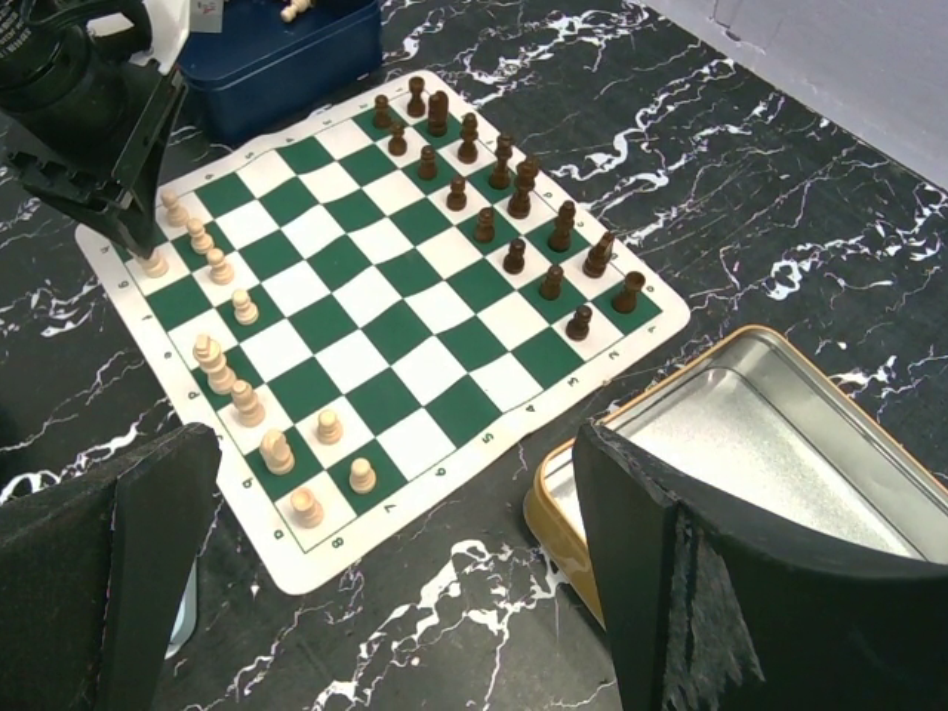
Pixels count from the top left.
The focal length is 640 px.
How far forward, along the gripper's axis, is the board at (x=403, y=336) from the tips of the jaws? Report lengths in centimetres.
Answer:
Roughly 21.5 cm ahead of the tips.
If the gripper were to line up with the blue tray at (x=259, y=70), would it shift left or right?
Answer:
Hmm, left.
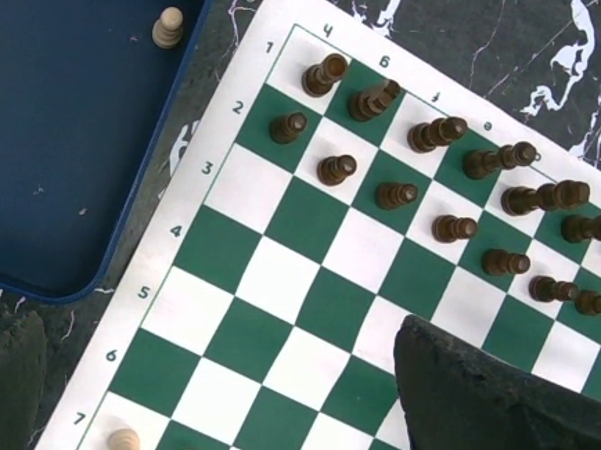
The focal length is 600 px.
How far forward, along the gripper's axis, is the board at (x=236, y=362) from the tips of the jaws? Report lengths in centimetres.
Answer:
Roughly 8.1 cm ahead of the tips.
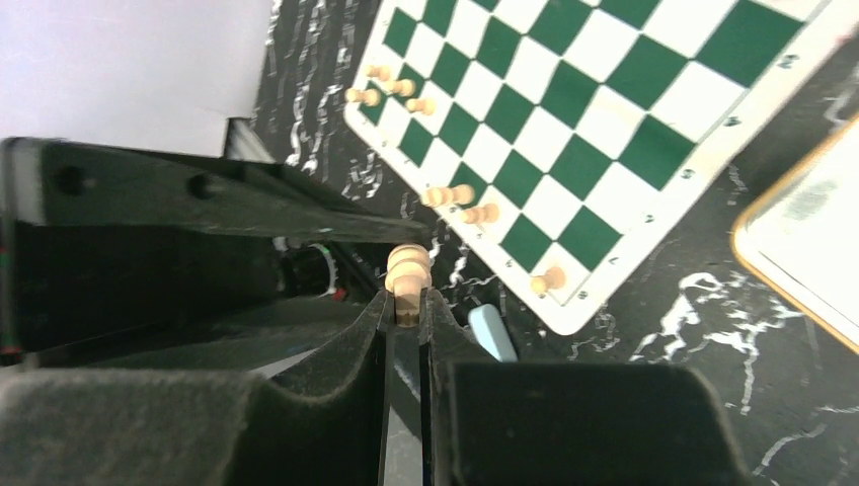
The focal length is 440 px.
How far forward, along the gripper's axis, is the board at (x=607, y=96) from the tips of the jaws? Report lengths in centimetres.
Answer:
Roughly 18.4 cm ahead of the tips.
